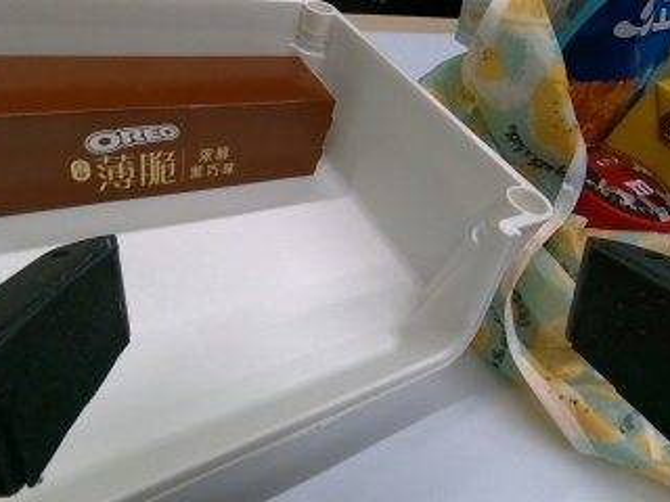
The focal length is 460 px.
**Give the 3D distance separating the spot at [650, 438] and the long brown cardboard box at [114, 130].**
Around 27.7 cm.

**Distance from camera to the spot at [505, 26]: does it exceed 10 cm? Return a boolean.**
True

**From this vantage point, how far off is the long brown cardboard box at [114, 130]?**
19.8 cm.

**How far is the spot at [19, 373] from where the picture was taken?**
The spot at [19, 373] sits about 6.0 cm away.

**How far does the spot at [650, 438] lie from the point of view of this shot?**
I'd estimate 20.8 cm.

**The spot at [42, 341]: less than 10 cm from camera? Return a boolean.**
True

